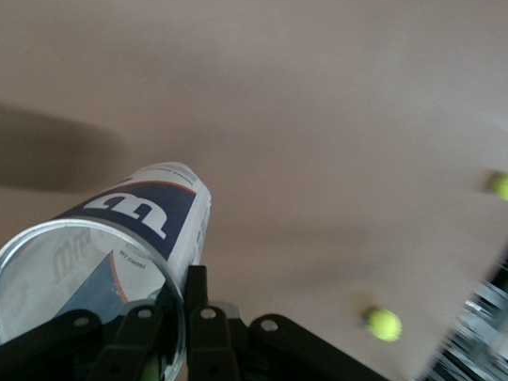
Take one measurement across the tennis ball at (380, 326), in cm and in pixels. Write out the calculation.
Real size ≈ 6.8 cm
Edge pixels: (376, 337), (389, 310)
Size in pixels = √((389 - 376)² + (337 - 310)²) = 30 px
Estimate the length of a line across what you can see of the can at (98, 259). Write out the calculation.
Real size ≈ 7.1 cm
Edge pixels: (7, 244), (185, 274)
Size in pixels = √((185 - 7)² + (274 - 244)²) = 181 px
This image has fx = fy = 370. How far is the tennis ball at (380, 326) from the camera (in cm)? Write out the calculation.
Distance = focal length × real size / size in pixels = 370 × 6.8 / 30 = 83.9 cm
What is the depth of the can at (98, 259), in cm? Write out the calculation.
Distance = focal length × real size / size in pixels = 370 × 7.1 / 181 = 14.5 cm
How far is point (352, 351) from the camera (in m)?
0.92
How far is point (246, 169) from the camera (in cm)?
48.9
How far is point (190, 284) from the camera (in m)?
0.14
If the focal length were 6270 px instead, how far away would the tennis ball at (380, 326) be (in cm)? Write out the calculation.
Distance = focal length × real size / size in pixels = 6270 × 6.8 / 30 = 1421.2 cm
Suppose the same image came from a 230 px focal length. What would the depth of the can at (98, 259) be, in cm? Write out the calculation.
Distance = focal length × real size / size in pixels = 230 × 7.1 / 181 = 9.0 cm
